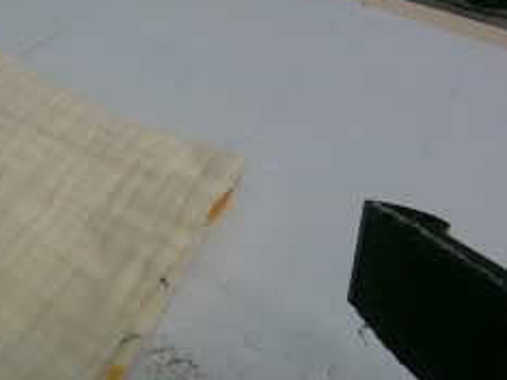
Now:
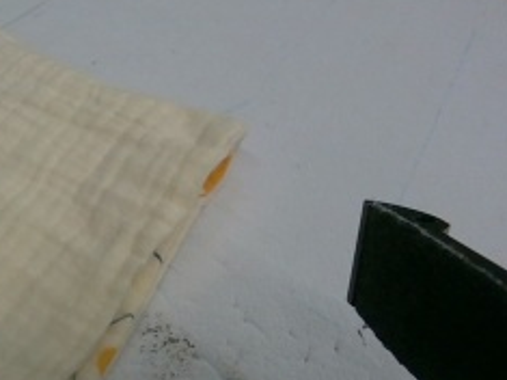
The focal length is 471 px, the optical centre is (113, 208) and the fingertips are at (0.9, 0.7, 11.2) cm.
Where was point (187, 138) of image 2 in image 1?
[192, 170]
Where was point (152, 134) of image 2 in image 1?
[160, 166]
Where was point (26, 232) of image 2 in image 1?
[41, 254]
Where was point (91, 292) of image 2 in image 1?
[102, 313]
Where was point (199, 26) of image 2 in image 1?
[204, 64]
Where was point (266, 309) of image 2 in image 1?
[264, 334]
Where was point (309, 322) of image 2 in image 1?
[304, 347]
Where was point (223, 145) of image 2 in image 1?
[226, 178]
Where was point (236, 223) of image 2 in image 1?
[237, 252]
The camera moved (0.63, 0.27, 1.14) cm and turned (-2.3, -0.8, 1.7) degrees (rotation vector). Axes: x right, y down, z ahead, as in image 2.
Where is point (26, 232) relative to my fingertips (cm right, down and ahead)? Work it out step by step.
Match in image 1: (41, 254)
Lens distortion: small
With the camera's turn undone = (41, 254) rotated by (2.3, 0.8, -1.7) degrees = (49, 237)
Parallax in x = 49 − 26 = 23 px
Pixels from centre = 49 − 113 = -64 px
Depth = (focal length × move right − pixels from centre × move ahead) ÷ parallax = (471 × 0.63 − (-64) × 1.14) ÷ 23 = (296.73 − (-72.96)) ÷ 23 = 369.69 ÷ 23 = 16.1 cm
Right of the camera = (x − centre x) × depth ÷ focal length = (26 − 113) × 16.1 ÷ 471 = -3.0 cm
Down from the camera = (y − centre y) × depth ÷ focal length = (232 − 208) × 16.1 ÷ 471 = 0.8 cm
From the fingertips = (right, down, depth) − fingertips = (-3.0, 0.8, 16.1) − (0.9, 0.7, 11.2) = (-3.9, 0.1, 4.9) cm
Between the fingers? no
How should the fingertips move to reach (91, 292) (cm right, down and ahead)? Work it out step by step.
Match in image 1: (102, 313)
Lens distortion: small
With the camera's turn undone = (102, 313) rotated by (2.3, 0.8, -1.7) degrees = (111, 293)
Parallax in x = 111 − 91 = 20 px
Pixels from centre = 111 − 113 = -2 px
Depth = (focal length × move right − pixels from centre × move ahead) ÷ parallax = (471 × 0.63 − (-2) × 1.14) ÷ 20 = (296.73 − (-2.28)) ÷ 20 = 299.01 ÷ 20 = 15.0 cm
Right of the camera = (x − centre x) × depth ÷ focal length = (91 − 113) × 15.0 ÷ 471 = -0.7 cm
Down from the camera = (y − centre y) × depth ÷ focal length = (292 − 208) × 15.0 ÷ 471 = 2.7 cm
From the fingertips = (right, down, depth) − fingertips = (-0.7, 2.7, 15.0) − (0.9, 0.7, 11.2) = (-1.6, 2.0, 3.8) cm
Between the fingers? no
